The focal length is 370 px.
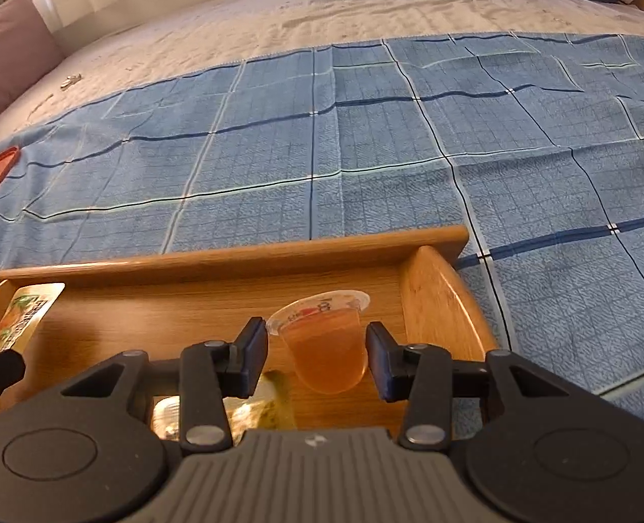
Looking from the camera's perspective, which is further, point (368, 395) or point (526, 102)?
point (526, 102)

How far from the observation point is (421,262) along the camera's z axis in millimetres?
196

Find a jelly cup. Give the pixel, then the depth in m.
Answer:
(326, 351), 0.134 m

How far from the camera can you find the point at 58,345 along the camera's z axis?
20.7cm

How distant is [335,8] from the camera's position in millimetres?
679

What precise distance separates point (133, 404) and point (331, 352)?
79mm

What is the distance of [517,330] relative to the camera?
0.18 m

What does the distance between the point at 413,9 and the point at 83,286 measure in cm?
72.5

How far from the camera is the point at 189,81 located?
48.9cm

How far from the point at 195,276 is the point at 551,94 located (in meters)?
0.38

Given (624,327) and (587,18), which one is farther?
(587,18)

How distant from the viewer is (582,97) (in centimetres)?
30.1

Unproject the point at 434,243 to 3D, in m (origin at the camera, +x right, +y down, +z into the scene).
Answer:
(0.062, -0.009, 0.201)

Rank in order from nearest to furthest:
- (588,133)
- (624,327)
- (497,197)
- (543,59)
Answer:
1. (624,327)
2. (497,197)
3. (588,133)
4. (543,59)

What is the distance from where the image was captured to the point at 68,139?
43.6cm

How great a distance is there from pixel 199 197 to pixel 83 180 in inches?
6.85

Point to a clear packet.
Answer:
[266,401]

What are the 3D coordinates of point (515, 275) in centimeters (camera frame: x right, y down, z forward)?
(11.3, 1.0, 20.0)

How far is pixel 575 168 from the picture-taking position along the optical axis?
24.2 centimetres
